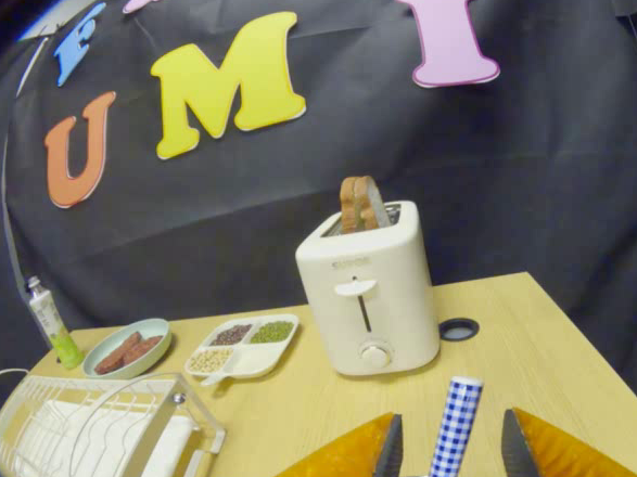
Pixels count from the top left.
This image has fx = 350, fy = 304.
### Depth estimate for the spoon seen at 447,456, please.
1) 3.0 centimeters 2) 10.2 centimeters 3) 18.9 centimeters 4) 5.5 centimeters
2

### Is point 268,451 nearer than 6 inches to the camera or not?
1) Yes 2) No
2

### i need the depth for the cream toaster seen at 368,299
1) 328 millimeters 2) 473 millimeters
1

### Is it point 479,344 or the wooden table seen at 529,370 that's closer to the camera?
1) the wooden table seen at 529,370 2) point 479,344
1

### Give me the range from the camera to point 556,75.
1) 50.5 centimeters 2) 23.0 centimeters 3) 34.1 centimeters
1

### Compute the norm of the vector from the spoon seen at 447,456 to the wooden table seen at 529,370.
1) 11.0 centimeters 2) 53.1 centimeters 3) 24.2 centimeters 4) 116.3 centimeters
3

